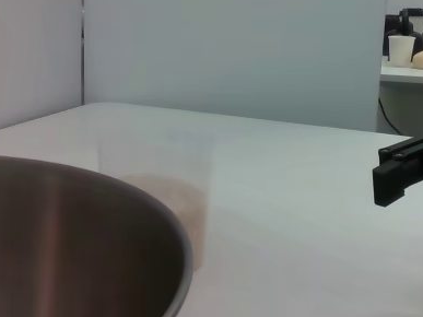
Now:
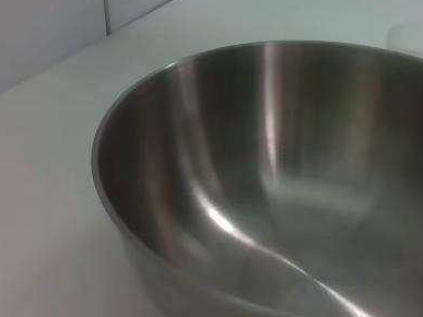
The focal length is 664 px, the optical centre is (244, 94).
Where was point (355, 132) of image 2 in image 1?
[43, 238]
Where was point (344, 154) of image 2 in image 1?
[29, 267]
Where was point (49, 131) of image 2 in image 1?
out of view
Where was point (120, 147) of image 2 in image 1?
out of view
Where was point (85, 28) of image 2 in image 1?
out of view
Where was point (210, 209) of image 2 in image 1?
out of view
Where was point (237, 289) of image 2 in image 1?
out of view
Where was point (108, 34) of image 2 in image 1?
out of view
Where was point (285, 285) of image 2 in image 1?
out of view
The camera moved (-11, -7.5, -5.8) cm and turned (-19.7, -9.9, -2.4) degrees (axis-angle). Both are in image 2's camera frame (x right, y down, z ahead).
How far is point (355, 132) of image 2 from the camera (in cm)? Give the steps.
Match in image 1: (43, 238)
Lens distortion: small
Without the rotation = (43, 238) rotated by (19.7, 9.9, 2.4) degrees = (165, 0)
Disparity in x = 165 − 355 = -190 px
Pixels from centre = 165 − 244 = -79 px
Depth = (focal length × move right − pixels from centre × move ahead) ÷ disparity = (664 × (-11) − (-79) × (-5.8)) ÷ (-190) = (-7304 − 458.2) ÷ (-190) = -7762.2 ÷ (-190) = 40.9 cm
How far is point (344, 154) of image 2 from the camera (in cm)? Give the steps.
Match in image 1: (29, 267)
Lens distortion: small
Without the rotation = (29, 267) rotated by (19.7, 9.9, 2.4) degrees = (153, 26)
Disparity in x = 153 − 344 = -191 px
Pixels from centre = 153 − 244 = -91 px
Depth = (focal length × move right − pixels from centre × move ahead) ÷ disparity = (664 × (-11) − (-91) × (-5.8)) ÷ (-191) = (-7304 − 527.8) ÷ (-191) = -7831.8 ÷ (-191) = 41.0 cm
